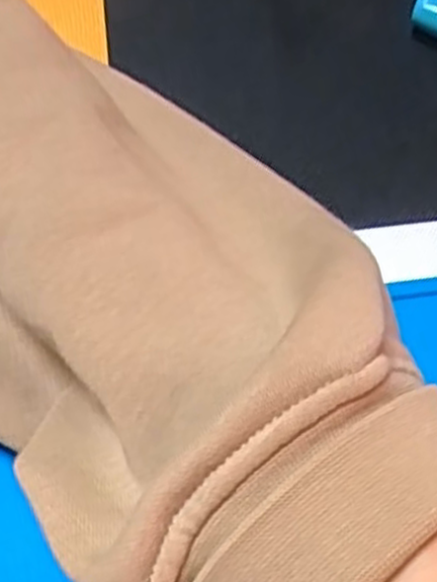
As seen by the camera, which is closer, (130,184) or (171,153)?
(130,184)

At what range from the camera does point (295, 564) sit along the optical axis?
15.3 centimetres

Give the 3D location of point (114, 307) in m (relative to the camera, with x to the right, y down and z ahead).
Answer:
(-0.023, 0.004, 0.184)

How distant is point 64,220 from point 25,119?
0.113 feet

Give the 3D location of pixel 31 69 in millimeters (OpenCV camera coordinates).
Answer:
(-48, -57, 223)

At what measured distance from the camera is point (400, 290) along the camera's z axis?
23.9 centimetres

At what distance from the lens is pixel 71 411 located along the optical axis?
20.6 centimetres

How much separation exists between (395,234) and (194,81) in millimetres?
94

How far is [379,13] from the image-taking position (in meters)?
0.31

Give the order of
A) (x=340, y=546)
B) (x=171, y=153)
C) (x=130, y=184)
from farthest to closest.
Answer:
(x=171, y=153)
(x=130, y=184)
(x=340, y=546)

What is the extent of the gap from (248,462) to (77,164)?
0.09m

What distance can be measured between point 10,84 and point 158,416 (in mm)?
99

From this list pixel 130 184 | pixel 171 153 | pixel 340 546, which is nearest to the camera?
pixel 340 546

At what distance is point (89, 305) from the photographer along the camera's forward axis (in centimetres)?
18.5

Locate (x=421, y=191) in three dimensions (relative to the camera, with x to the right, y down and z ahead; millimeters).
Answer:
(69, -34, 267)

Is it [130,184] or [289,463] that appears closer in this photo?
[289,463]

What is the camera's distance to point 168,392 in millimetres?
174

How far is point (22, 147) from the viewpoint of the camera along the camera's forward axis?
0.21 meters

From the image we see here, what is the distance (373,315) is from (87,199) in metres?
0.07

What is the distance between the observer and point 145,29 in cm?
32.6

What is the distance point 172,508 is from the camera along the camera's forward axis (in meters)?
0.16
